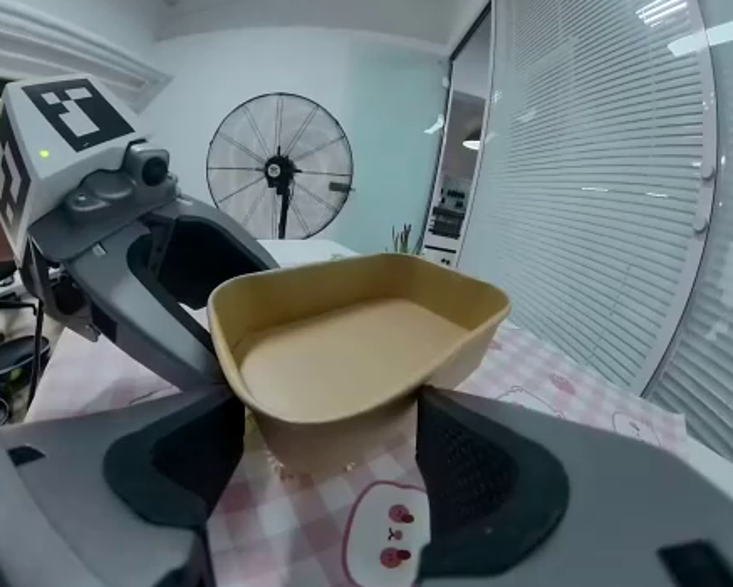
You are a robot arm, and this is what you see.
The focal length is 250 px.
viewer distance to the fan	1.2 meters
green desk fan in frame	no
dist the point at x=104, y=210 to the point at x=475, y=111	2.5 meters
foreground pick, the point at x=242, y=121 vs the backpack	not in view
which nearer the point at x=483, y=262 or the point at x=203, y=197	the point at x=483, y=262
